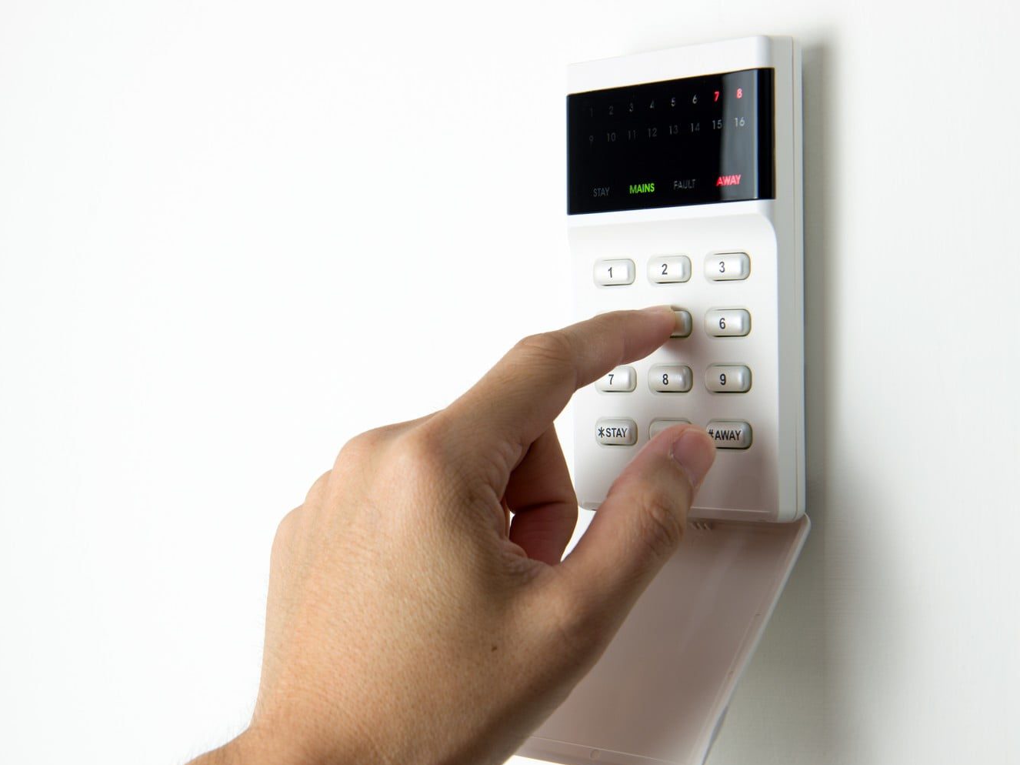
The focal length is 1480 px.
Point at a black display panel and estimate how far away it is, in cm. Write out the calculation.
Position in the image: (671, 143)
Endpoints: (568, 160), (771, 125)
Size in the image = sqrt((771 - 568)**2 + (160 - 125)**2) = 206 px
Actual size ~ 5.9 cm
Distance = focal length * actual size / size in the image = 1480 * 5.9 / 206 = 42.4 cm
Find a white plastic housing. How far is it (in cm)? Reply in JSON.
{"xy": [741, 486], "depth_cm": 42.1}
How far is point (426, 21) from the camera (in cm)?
48.8
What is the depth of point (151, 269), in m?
0.558
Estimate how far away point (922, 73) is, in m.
0.410
